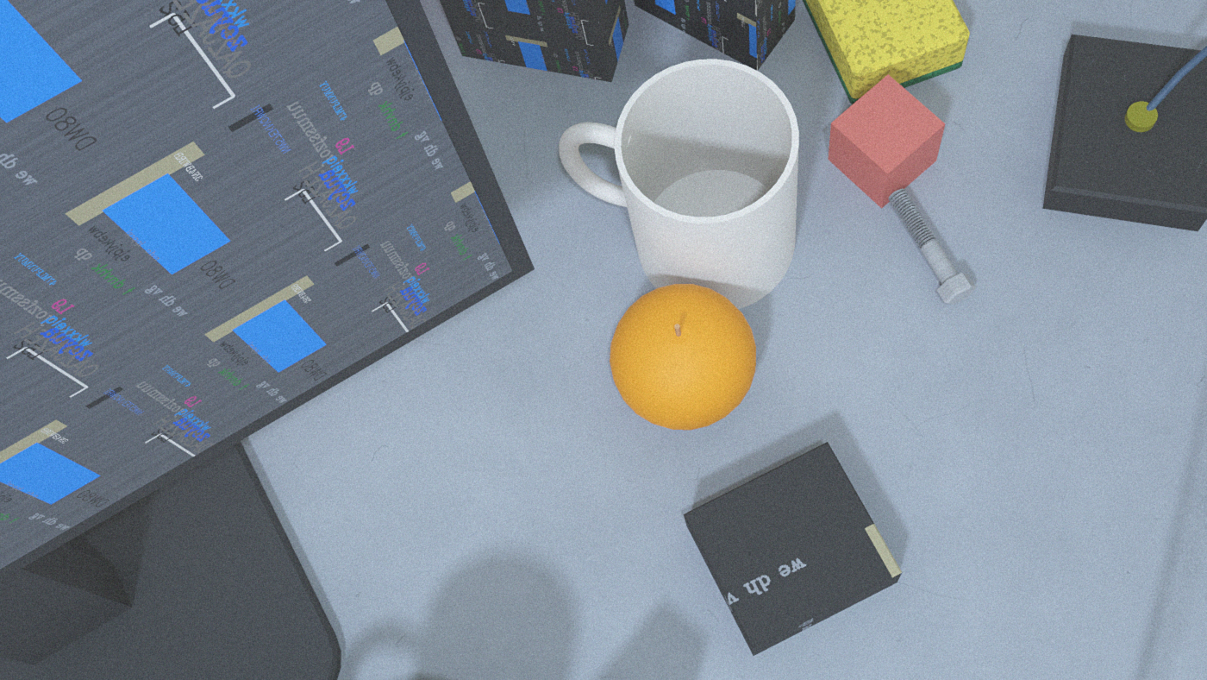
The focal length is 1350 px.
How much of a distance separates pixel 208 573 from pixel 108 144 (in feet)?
1.180

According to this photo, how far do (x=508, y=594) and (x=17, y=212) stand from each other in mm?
355

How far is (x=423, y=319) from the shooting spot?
555 mm

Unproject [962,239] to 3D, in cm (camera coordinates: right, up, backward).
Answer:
(18.7, 5.2, -70.0)

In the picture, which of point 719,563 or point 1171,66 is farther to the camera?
point 1171,66

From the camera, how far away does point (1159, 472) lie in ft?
2.127

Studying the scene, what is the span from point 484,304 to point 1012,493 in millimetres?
286

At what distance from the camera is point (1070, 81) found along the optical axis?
696mm

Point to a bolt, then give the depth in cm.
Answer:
[932, 250], 68.7 cm

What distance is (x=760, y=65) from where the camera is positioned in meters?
0.747

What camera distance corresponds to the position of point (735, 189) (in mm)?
721

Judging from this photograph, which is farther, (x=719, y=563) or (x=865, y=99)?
(x=865, y=99)

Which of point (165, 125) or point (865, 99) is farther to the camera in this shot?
point (865, 99)

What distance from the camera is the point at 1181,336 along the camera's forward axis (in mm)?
669

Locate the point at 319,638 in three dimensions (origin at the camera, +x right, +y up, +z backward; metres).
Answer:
(-0.139, -0.146, -0.659)

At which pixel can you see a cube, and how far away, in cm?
(884, 141), 68.0 cm

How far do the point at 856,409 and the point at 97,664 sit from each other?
39.8 cm

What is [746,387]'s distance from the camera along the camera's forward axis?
647 millimetres

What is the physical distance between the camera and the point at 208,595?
0.673m
